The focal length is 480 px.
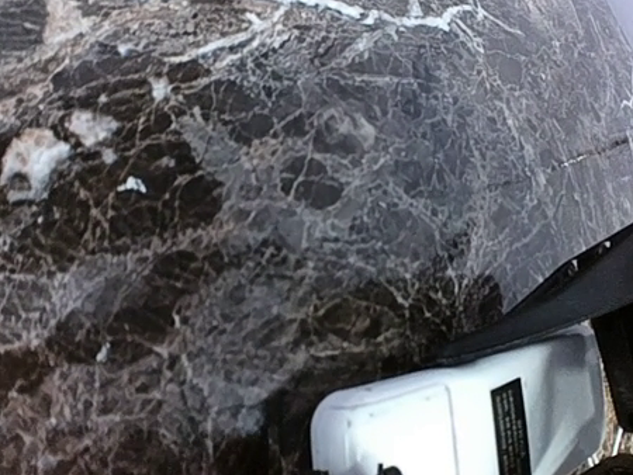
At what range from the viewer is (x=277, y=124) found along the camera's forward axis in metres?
0.125

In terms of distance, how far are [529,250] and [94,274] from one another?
0.535 feet

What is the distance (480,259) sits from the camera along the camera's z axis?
0.164 meters

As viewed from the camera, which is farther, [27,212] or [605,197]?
[605,197]

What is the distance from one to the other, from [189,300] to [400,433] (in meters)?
0.055

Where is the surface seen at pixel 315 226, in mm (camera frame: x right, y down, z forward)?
(0, -3, 124)

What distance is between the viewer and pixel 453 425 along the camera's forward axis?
112mm

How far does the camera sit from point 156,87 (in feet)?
0.348

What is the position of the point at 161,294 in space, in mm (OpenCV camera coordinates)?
(-32, 12, 97)

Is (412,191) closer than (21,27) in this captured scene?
No

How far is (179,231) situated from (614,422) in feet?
0.772

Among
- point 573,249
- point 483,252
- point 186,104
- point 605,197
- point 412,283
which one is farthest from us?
point 605,197

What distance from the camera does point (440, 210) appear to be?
0.156 metres

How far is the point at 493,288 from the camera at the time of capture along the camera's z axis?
6.47 inches

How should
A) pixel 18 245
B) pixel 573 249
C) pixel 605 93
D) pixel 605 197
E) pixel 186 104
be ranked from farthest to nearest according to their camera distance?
1. pixel 605 93
2. pixel 605 197
3. pixel 573 249
4. pixel 186 104
5. pixel 18 245

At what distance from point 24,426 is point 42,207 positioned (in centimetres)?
4.2

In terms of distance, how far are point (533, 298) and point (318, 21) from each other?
0.113 metres

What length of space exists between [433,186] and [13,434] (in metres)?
0.139

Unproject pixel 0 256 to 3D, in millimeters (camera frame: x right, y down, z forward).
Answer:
(-60, 4, 79)

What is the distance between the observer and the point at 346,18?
0.500 feet

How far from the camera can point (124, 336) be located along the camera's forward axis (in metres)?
0.090

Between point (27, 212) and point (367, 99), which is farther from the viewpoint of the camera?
point (367, 99)

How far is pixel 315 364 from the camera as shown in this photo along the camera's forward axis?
114 mm
